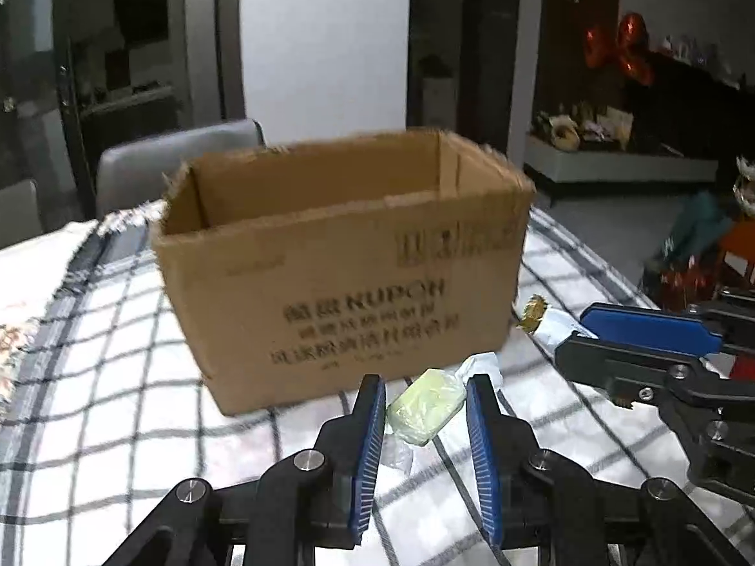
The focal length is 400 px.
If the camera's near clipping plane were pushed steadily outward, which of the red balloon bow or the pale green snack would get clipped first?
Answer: the pale green snack
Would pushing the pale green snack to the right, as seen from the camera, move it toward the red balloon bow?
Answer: yes
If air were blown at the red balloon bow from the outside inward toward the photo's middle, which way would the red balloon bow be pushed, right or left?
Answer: left
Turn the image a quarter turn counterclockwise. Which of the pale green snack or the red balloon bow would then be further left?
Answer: the red balloon bow
